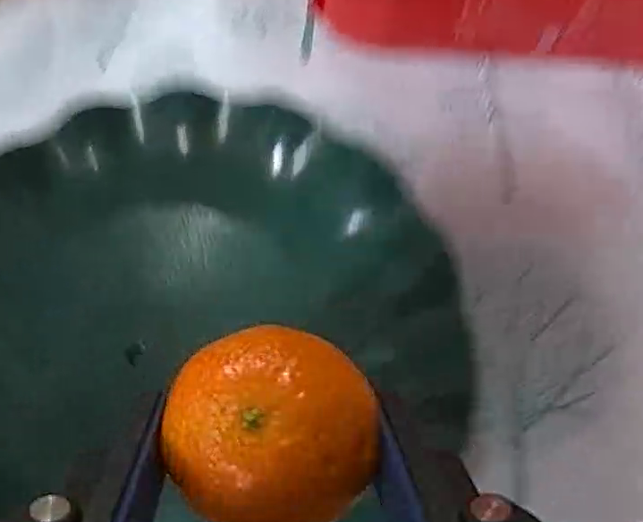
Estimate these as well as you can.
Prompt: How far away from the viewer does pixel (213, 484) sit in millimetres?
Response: It's about 97 millimetres away.

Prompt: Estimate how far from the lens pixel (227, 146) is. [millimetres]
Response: Looks like 228 millimetres.

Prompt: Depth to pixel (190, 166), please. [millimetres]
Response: Around 229 millimetres.

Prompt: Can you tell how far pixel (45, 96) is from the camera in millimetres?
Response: It's 269 millimetres away.

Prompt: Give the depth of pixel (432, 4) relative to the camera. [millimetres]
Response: I'd estimate 236 millimetres.

